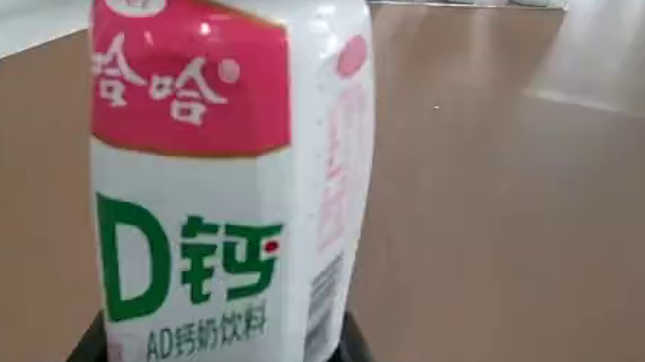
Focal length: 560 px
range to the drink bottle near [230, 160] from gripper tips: 90 mm
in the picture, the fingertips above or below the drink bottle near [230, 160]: below
